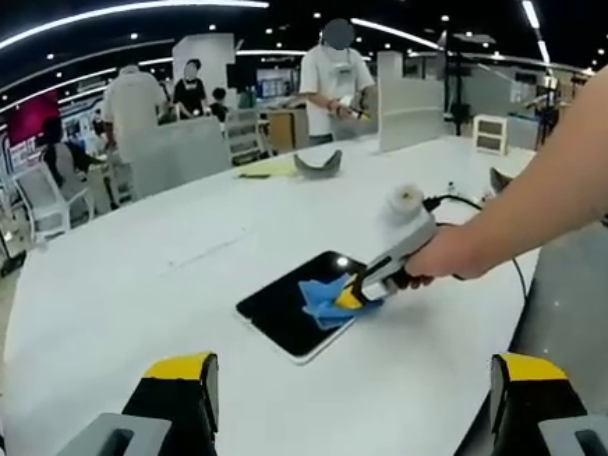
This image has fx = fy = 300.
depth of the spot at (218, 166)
130.7 cm
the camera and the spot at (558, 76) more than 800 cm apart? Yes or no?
no
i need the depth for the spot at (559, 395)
5.5 cm
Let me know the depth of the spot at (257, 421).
27.9 cm
